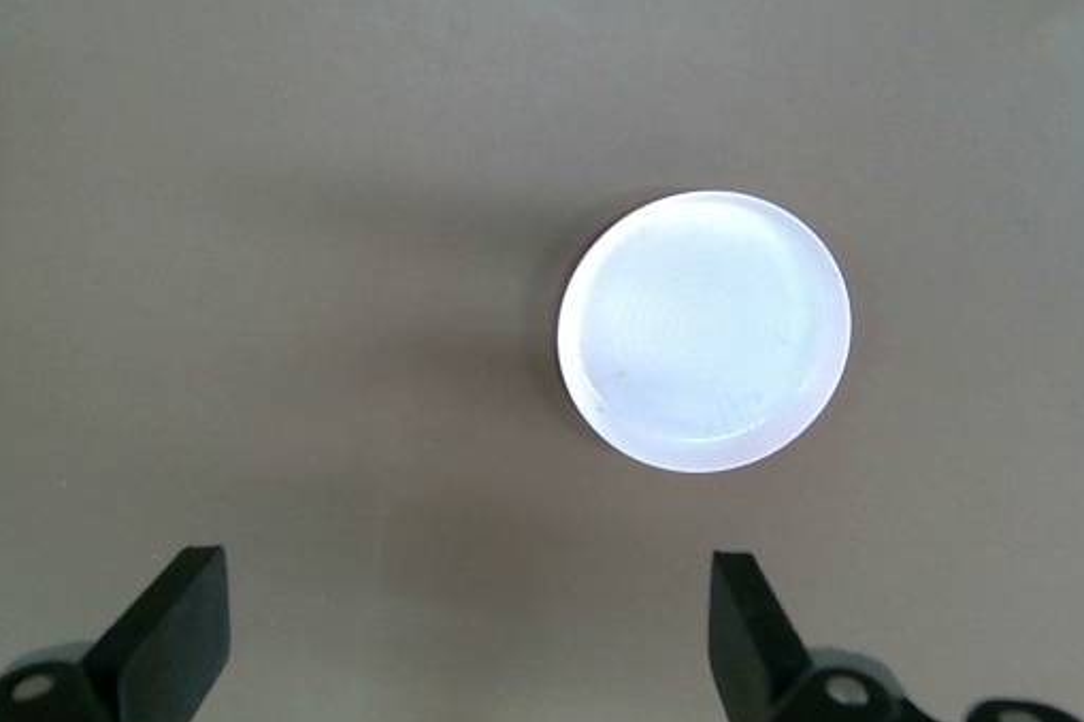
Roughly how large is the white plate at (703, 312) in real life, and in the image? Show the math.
Physical span ≈ 18.8 cm
Edge pixels: (601, 435), (807, 228)
Span in pixels = sqrt((807 - 601)^2 + (435 - 228)^2) = 292 px
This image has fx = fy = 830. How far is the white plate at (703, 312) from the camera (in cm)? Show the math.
Distance from the camera = focal length * physical span / span in pixels = 830 * 18.8 / 292 = 53.4 cm
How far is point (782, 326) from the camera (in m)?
0.538
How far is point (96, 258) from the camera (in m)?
0.532
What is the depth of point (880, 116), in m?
0.515
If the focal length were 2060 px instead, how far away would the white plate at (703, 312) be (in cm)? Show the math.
Distance from the camera = focal length * physical span / span in pixels = 2060 * 18.8 / 292 = 132.6 cm
